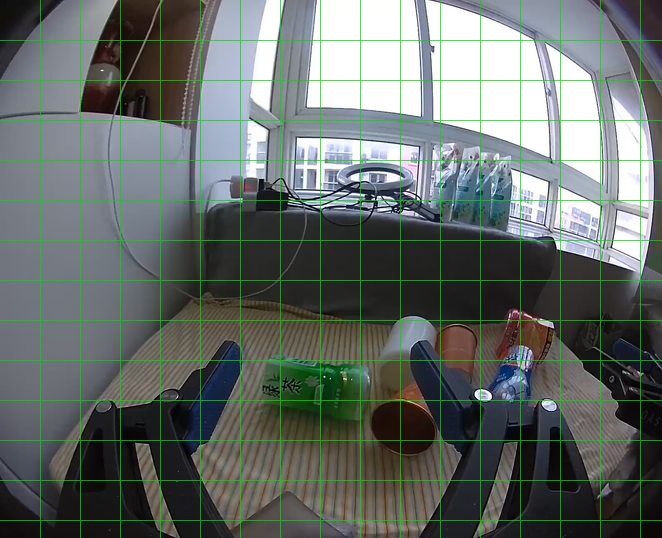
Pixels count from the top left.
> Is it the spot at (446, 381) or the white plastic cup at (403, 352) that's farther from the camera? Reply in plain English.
The white plastic cup at (403, 352) is further.
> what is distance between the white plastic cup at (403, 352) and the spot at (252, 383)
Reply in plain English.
I get 199 millimeters.
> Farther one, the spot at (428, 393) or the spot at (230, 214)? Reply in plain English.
That would be the spot at (230, 214).
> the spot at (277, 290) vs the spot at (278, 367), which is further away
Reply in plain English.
The spot at (277, 290) lies farther out.
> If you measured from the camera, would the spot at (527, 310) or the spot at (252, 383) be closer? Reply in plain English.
Should be the spot at (252, 383).
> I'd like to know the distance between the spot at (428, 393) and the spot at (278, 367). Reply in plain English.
Estimated: 209 millimeters.
